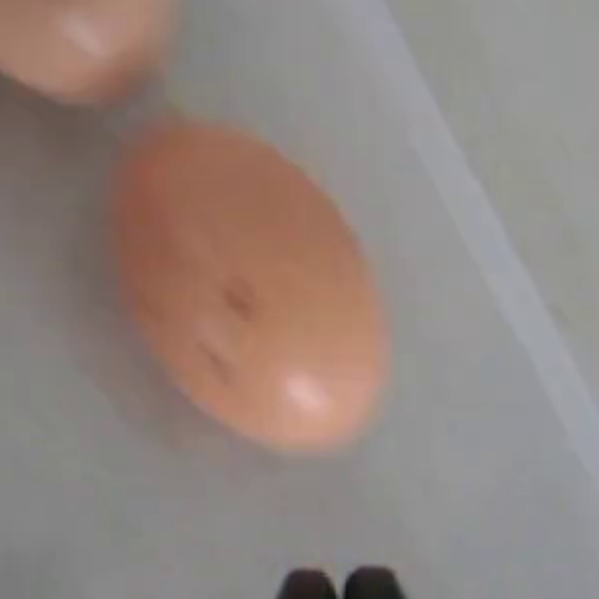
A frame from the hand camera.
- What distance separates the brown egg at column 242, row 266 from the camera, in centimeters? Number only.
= 16.0
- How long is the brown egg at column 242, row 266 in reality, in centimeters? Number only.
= 6.3
